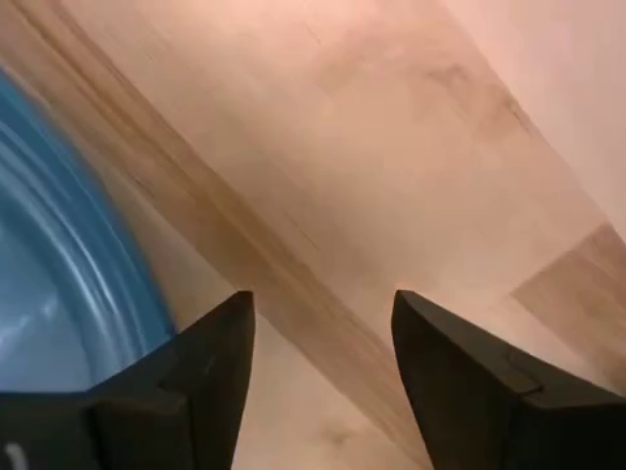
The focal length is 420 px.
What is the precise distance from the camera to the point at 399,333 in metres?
0.100

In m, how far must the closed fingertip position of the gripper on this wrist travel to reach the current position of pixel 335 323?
0.019

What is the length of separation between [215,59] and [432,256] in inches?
3.07

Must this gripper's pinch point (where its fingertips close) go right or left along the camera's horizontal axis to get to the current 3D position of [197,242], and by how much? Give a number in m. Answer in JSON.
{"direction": "left", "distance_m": 0.036}

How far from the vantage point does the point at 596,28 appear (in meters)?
0.103

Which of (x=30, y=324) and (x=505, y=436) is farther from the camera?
(x=30, y=324)

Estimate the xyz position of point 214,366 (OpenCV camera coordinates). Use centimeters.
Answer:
(-1.6, 2.1, 6.7)

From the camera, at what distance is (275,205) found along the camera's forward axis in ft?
0.378

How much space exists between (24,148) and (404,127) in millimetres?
100

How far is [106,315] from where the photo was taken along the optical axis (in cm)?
11.8

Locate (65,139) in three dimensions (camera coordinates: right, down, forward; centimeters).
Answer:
(-6.7, -2.6, 10.8)

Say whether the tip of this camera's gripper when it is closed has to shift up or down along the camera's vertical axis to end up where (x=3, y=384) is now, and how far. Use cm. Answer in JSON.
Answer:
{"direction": "down", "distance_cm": 2.8}

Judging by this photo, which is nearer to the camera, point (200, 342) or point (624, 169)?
point (200, 342)

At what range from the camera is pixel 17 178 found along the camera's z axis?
0.108 meters

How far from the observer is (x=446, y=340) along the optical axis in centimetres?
7.7

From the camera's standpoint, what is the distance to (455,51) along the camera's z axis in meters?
0.104

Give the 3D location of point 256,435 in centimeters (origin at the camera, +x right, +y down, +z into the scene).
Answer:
(-1.9, 6.7, 13.9)

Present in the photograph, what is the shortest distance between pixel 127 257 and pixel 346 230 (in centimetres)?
6.2

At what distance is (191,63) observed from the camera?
10.4cm

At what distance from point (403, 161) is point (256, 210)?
0.041 m

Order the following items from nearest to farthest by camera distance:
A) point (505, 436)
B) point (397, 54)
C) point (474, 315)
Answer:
1. point (505, 436)
2. point (397, 54)
3. point (474, 315)

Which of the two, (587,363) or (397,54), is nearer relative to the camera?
(397,54)

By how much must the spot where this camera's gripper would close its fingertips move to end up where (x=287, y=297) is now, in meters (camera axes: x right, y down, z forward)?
(-0.011, -0.001, 0.014)

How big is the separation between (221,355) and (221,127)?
6.2cm

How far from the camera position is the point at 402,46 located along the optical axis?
0.340 ft

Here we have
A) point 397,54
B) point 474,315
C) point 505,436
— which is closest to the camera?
point 505,436

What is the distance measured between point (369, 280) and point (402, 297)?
0.070 feet
